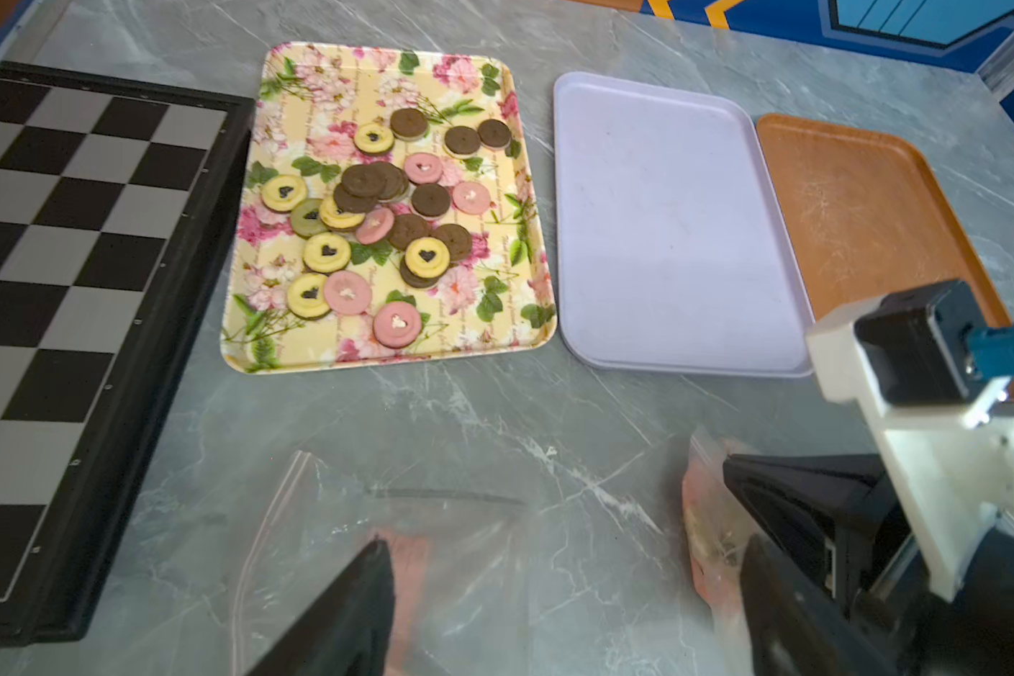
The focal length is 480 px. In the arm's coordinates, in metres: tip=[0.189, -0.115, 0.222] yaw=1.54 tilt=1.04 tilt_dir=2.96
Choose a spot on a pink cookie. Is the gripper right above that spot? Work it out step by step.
Pink cookie: at (396, 320)
Going straight down, the gripper lands at: (479, 594)
Error right in the picture ≈ -0.071 m
Error up in the picture ≈ 0.150 m
Picture right, in the arm's axes = (cos(yaw), sin(yaw)) = (cos(1.54), sin(1.54)) = (0.031, 1.000)
Picture up, in the arm's axes = (-sin(yaw), cos(yaw)) = (-1.000, 0.031)
Move = error right × picture right + error up × picture up = -0.071 × (0.031, 1.000) + 0.150 × (-1.000, 0.031) = (-0.152, -0.066) m
Target = tip + move = (0.189, -0.115) + (-0.152, -0.066) = (0.037, -0.181) m
Distance to move = √((-0.152)² + (-0.066)²) = 0.166 m
Lined up (within 0.02 m)? 0.166 ≥ 0.02, so no
